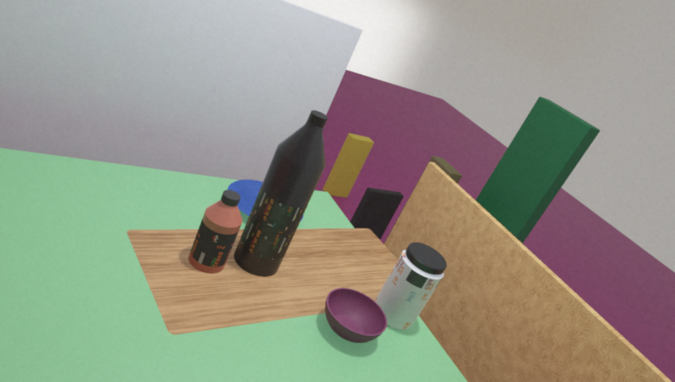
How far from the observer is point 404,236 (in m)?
1.52

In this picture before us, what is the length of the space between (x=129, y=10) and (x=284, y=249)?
60.0 centimetres

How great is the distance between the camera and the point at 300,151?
2.738 ft

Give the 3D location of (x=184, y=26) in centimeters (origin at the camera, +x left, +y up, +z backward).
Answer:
(33.6, 36.1, -113.0)

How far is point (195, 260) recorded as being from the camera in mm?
873

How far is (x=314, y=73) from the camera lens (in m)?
1.34

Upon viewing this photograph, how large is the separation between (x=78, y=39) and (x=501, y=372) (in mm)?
1180

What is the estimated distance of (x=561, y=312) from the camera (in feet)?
3.60

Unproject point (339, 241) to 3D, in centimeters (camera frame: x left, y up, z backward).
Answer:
(-0.4, -11.4, -115.7)

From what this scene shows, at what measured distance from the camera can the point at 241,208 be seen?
1087 millimetres

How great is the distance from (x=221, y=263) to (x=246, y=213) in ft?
0.62

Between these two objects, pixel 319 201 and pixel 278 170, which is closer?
pixel 278 170

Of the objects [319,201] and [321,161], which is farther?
[319,201]

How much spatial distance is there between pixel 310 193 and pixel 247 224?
0.437 feet

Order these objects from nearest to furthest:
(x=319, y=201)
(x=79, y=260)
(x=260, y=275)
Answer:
(x=79, y=260)
(x=260, y=275)
(x=319, y=201)

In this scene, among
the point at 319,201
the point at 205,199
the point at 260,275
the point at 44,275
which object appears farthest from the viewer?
the point at 319,201

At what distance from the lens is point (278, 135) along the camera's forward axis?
4.581ft

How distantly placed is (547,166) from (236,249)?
1.48 m

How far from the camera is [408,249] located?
0.93 meters

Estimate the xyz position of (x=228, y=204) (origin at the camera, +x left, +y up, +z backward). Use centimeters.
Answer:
(17.7, -2.3, -84.0)

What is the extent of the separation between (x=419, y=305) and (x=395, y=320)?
0.05 m

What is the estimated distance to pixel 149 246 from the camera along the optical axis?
878 mm
